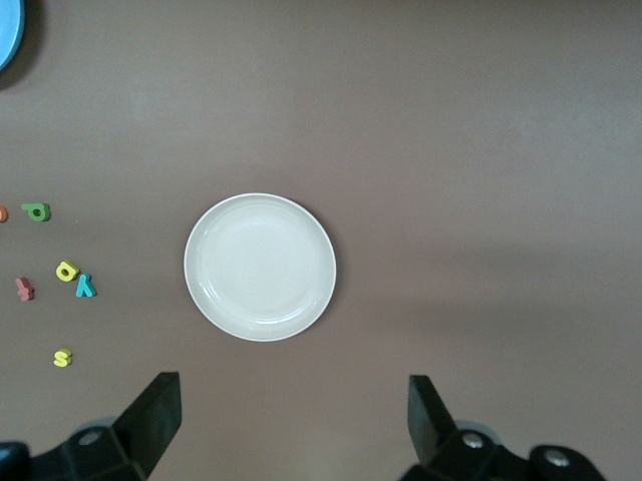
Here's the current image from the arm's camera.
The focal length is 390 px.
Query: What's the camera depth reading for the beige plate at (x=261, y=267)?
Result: About 523 mm from the camera.
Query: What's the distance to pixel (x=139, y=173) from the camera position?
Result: I'd say 511 mm.
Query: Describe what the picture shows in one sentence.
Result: Black gripper fingers are seen above a plain greyish-brown surface with a round white plate, several small colourful letter-shaped pieces on the left, and part of a blue object in the top left corner.
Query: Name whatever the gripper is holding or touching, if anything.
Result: Nothing; the gripper is open and empty.
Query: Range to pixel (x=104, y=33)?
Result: 478 mm, roughly.
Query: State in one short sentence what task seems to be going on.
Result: The robot may be about to pick up or sort small colourful letters, perhaps onto a plate.
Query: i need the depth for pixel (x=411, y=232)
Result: 506 mm from the camera.
